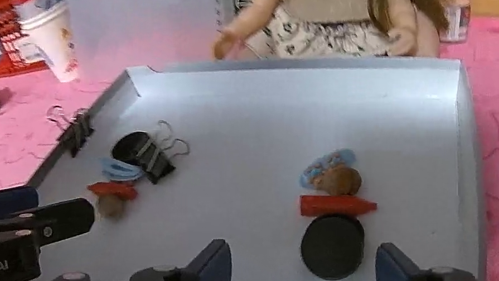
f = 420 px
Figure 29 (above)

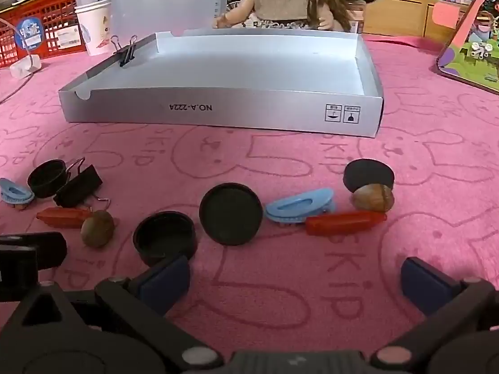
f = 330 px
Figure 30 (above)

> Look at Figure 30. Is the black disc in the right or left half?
Right
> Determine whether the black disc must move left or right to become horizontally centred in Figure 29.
Left
